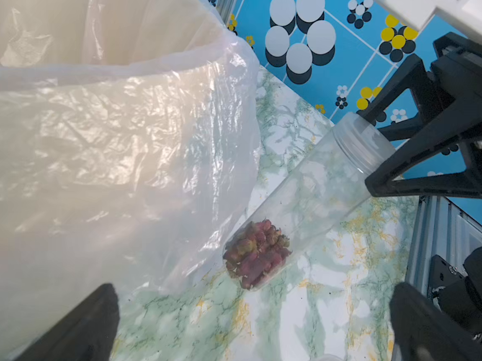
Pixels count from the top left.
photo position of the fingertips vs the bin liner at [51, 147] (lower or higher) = Lower.
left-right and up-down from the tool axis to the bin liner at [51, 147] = Left 6.3 cm; up 4.6 cm.
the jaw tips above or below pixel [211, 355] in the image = Above.
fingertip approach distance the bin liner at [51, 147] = 1.6 cm.
